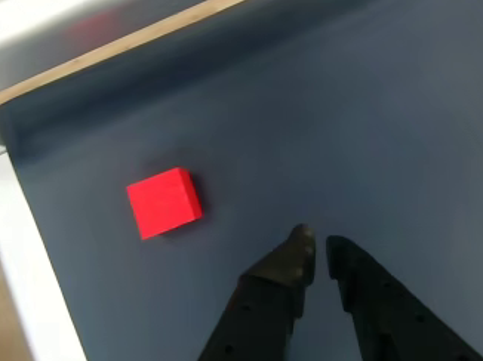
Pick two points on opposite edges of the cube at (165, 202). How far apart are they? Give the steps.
Real size ≈ 3.2 cm
Endpoints: (155, 174), (175, 230)
Size in pixels = √((175 − 155)² + (230 − 174)²) = 59 px
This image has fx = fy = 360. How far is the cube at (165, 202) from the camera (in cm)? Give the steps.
Distance = focal length × real size ÷ size in pixels = 360 × 3.2 ÷ 59 = 19.5 cm
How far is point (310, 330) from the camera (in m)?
0.213
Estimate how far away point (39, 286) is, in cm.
21.5
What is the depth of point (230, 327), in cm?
8.0
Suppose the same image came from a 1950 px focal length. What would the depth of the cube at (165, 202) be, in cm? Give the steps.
Distance = focal length × real size ÷ size in pixels = 1950 × 3.2 ÷ 59 = 105.8 cm
